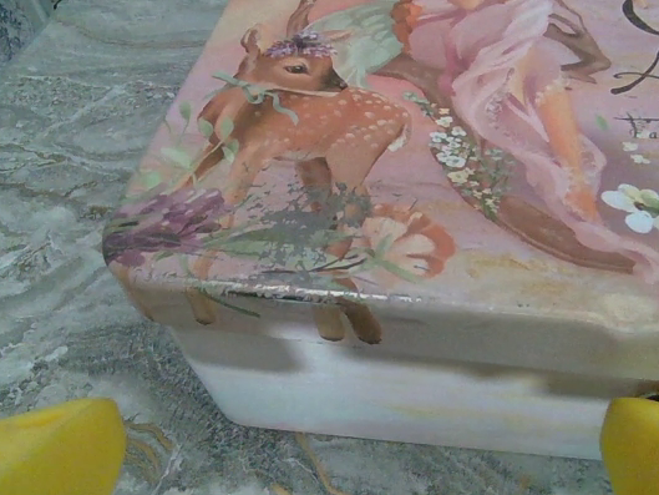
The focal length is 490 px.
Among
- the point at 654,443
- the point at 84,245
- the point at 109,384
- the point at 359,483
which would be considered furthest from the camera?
the point at 84,245

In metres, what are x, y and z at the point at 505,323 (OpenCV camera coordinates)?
(0.031, 0.013, 0.084)

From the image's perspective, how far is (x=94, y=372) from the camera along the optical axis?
17.2 centimetres

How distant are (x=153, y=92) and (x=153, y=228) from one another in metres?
0.20

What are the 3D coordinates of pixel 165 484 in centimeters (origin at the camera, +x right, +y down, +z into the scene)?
(-4.9, 7.1, 14.8)

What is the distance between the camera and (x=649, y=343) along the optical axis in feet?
0.27

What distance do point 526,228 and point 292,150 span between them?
0.170 ft

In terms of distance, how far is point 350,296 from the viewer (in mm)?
86

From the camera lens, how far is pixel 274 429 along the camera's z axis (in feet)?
0.51

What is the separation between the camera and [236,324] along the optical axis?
9.9cm

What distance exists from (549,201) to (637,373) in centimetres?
3.6

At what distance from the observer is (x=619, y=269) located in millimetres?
85

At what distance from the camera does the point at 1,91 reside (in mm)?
278

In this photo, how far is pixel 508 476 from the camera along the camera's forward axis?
5.63 inches

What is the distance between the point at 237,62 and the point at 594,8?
0.11 meters

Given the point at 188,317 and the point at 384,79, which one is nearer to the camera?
the point at 188,317

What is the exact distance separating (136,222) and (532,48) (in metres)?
0.11

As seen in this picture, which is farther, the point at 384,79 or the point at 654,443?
the point at 384,79

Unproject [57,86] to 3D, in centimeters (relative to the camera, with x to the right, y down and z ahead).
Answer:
(-15.2, -9.0, 27.9)

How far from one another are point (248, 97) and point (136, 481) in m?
0.12

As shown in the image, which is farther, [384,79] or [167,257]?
[384,79]

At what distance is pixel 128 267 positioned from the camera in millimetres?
93

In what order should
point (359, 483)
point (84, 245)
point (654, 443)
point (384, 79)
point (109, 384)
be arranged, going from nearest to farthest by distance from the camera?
point (654, 443)
point (384, 79)
point (359, 483)
point (109, 384)
point (84, 245)
